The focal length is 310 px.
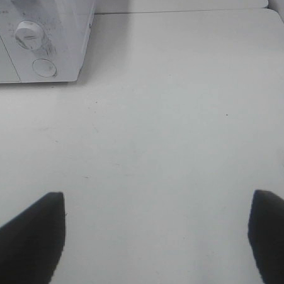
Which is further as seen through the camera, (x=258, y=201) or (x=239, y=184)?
(x=239, y=184)

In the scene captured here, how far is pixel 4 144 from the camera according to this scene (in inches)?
18.50

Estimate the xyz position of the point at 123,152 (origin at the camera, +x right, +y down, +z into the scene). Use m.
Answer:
(-0.027, 0.015, 0.446)

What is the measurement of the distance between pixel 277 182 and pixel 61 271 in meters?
0.28

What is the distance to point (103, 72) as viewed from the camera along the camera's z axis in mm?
560

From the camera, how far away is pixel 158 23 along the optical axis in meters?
0.65

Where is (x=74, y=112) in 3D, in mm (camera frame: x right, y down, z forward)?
(-107, -46, 501)

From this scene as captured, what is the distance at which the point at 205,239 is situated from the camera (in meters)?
0.36

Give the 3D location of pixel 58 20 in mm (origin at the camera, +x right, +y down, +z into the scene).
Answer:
(-116, -169, 440)

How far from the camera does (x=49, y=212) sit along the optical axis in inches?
4.09

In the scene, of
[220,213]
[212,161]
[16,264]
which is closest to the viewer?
[16,264]

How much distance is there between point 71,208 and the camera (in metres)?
0.40

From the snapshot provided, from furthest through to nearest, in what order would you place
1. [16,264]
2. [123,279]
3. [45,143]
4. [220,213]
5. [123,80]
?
[123,80]
[45,143]
[220,213]
[123,279]
[16,264]

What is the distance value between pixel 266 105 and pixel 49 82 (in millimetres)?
363

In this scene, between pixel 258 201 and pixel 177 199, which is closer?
pixel 258 201

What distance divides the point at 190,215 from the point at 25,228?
1.016 ft

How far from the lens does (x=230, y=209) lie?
1.249ft

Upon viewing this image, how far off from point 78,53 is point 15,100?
12.9cm

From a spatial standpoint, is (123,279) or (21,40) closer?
(123,279)

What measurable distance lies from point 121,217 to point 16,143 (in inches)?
7.89

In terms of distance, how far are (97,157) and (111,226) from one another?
10.5cm

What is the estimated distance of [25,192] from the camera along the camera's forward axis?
41.7cm

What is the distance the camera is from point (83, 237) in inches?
14.74
